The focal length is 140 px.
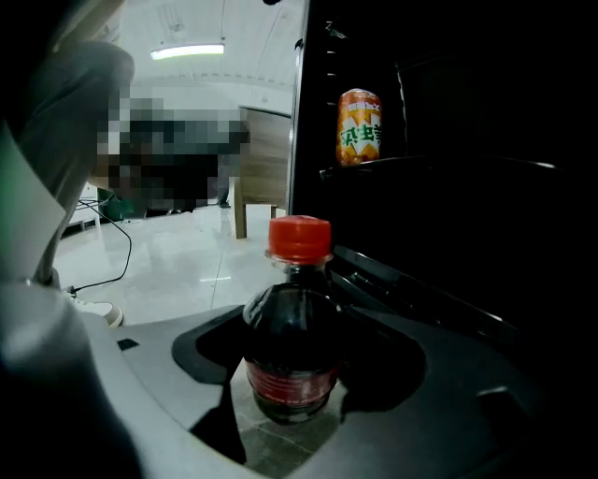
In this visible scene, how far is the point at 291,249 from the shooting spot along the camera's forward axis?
0.287 feet

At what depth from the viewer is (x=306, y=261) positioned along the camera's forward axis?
0.288ft

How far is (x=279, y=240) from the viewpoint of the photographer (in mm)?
90

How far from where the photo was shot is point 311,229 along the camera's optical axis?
0.088 m

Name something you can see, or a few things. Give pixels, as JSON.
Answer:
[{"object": "orange can", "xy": [359, 125]}, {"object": "bottle", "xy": [290, 345]}, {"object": "marble floor", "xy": [271, 448]}]

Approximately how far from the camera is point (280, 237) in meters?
0.089

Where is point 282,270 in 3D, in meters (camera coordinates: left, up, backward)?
(0.010, -0.022, -0.091)

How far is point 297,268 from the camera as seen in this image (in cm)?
8.9

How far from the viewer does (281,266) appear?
9.2 centimetres

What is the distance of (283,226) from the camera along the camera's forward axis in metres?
0.089

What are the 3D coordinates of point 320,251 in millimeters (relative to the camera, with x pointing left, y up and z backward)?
(-15, -9, -90)
